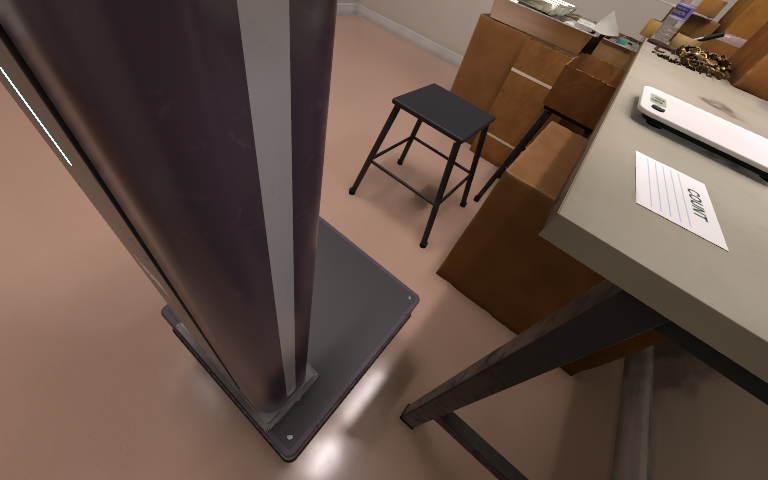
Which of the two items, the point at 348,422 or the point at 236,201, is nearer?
the point at 236,201

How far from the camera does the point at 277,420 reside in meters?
0.50

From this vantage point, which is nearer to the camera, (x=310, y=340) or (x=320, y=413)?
(x=320, y=413)

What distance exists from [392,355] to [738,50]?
62.69 inches

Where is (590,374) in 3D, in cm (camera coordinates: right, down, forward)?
(71.5, 46.6, 98.8)

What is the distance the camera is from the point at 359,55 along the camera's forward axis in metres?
2.36

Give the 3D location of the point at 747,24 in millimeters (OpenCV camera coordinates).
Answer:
(1396, -828, 1095)

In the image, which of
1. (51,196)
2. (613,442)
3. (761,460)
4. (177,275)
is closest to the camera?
(177,275)

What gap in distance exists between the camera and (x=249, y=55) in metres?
0.09

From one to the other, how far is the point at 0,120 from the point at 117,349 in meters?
1.14

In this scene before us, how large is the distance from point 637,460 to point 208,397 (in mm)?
1135

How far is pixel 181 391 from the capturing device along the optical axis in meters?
0.70

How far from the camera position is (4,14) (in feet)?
0.26

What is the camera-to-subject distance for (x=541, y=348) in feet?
1.09

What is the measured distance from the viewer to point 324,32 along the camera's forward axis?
111 mm

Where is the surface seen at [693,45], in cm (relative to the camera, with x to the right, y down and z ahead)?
(115.6, -72.6, 106.4)

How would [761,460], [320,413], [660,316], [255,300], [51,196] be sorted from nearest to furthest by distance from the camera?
[255,300], [660,316], [320,413], [761,460], [51,196]

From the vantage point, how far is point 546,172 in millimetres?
776

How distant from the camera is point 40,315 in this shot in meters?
0.73

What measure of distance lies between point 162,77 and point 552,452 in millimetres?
1109

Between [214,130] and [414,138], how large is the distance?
4.376 ft

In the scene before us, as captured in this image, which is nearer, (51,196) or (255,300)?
(255,300)

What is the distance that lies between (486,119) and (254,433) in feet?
3.86
